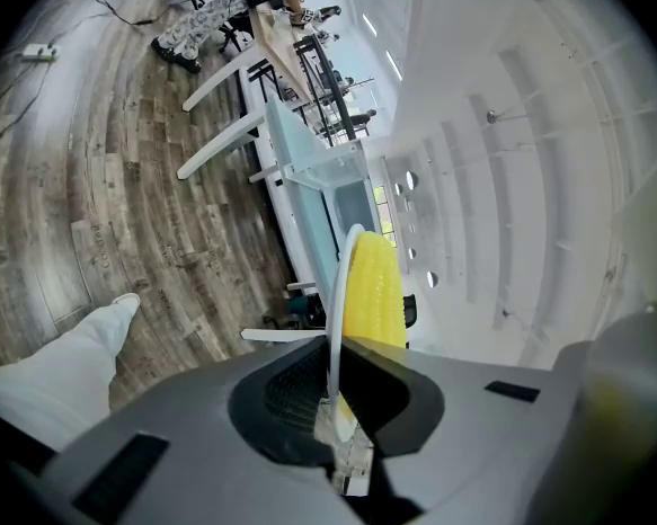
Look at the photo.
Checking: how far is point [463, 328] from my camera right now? Approx. 446.5 centimeters
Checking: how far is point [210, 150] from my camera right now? Approx. 64.3 centimeters
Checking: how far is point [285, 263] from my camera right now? Approx. 174.5 centimeters
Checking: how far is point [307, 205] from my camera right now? Approx. 63.1 centimeters
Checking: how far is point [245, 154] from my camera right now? Approx. 134.1 centimeters
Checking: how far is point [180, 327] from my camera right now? Approx. 69.7 centimeters
